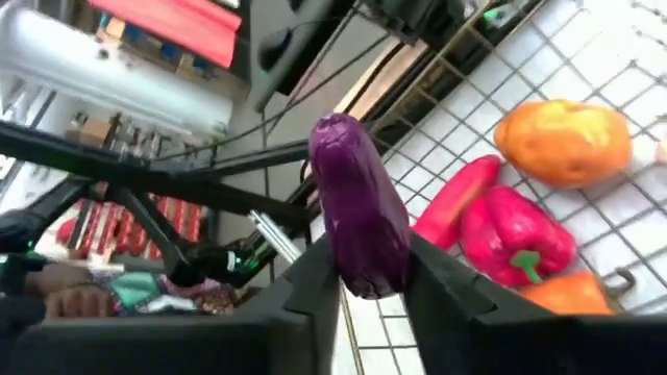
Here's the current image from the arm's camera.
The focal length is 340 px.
Estimate the small ribbed orange pumpkin at 564,140's real width, not how big it looks in the image. Report lengths in centimeters. Digits only.
=> 5.9
From this vantage point, how far off is the red pepper at 519,248? Report lengths in centimeters. Digits only.
=> 24.3
i need the depth for the purple eggplant at 367,224
Report lengths in centimeters. Digits only.
=> 8.0
What distance is there between the small ribbed orange pumpkin at 564,140 and the purple eggplant at 367,224? Report lengths in centimeters. Digits only.
=> 20.2
The small ribbed orange pumpkin at 564,140 — depth? Report lengths in centimeters. Digits only.
=> 22.0
